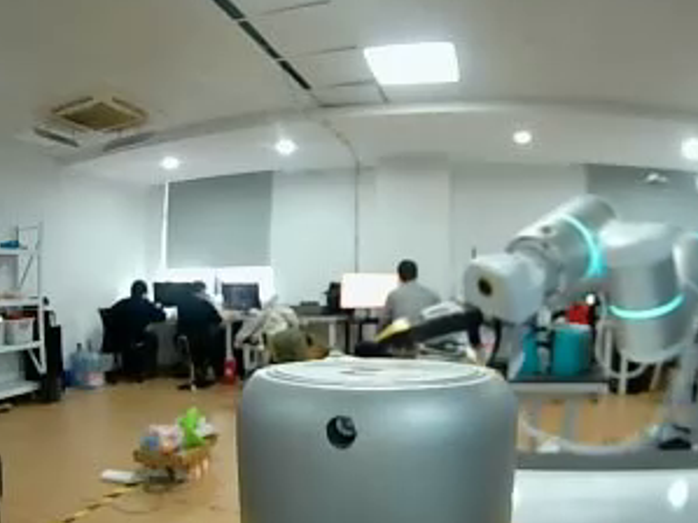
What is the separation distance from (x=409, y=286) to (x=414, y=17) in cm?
211.4

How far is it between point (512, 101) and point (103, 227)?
4.46m

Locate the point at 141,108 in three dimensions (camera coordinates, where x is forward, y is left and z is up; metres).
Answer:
(3.909, 1.808, 1.367)

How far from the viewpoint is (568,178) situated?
4.86 metres

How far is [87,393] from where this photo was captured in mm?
4403

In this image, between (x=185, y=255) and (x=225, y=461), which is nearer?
(x=225, y=461)

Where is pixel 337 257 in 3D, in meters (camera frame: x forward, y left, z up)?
(5.348, 0.126, 0.039)

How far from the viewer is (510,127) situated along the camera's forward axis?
423.5 centimetres

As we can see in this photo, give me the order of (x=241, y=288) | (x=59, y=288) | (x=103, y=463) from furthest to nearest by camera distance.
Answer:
(x=241, y=288) → (x=59, y=288) → (x=103, y=463)

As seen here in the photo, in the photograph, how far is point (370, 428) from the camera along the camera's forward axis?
69 millimetres

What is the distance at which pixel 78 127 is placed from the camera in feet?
13.21

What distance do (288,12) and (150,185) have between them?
3863 millimetres

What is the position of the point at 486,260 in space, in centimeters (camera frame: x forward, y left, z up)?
(55.3, -15.7, 0.3)

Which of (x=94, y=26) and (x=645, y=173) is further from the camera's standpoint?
(x=645, y=173)

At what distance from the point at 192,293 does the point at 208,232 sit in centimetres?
73.3

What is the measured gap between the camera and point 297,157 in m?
5.26

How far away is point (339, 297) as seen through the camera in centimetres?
500.9

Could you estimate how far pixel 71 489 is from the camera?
2178 millimetres

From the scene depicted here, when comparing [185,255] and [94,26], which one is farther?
[185,255]

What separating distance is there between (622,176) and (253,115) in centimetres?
383.1

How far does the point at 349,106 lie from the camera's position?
4160mm

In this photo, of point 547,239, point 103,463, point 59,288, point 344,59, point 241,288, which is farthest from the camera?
point 241,288

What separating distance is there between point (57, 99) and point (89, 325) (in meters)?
2.62
